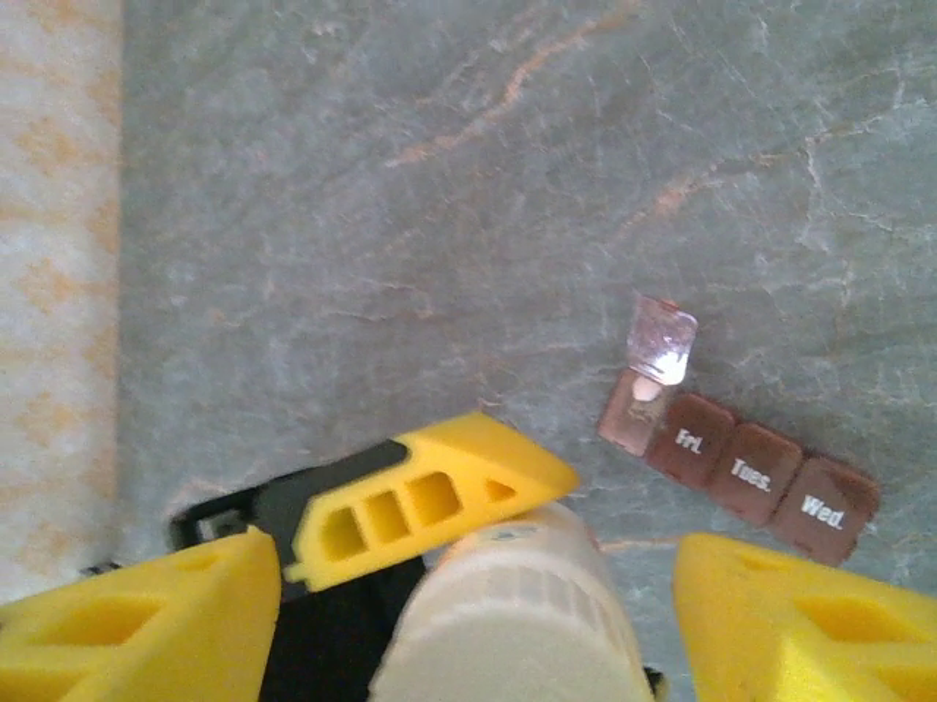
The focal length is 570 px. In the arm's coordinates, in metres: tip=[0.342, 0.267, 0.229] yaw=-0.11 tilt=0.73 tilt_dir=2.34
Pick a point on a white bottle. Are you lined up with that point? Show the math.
White bottle: pixel (519, 620)
Spot straight below the gripper: (476, 561)
Error right in the picture ~ 0.014 m
Error up in the picture ~ -0.001 m
Picture right, in the arm's axes = (cos(yaw), sin(yaw)) = (cos(-0.11), sin(-0.11)) = (0.994, -0.110)
Picture up, in the arm's axes = (-sin(yaw), cos(yaw)) = (0.110, 0.994)
Move = error right * picture right + error up * picture up = 0.014 * (0.994, -0.110) + (-0.001) * (0.110, 0.994) = (0.014, -0.003) m
Goal = tip + move = (0.342, 0.267) + (0.014, -0.003) = (0.356, 0.264) m
Distance to move = sqrt(0.014**2 + (-0.003)**2) = 0.014 m
Lined up (within 0.02 m)? 0.014 < 0.02, so yes
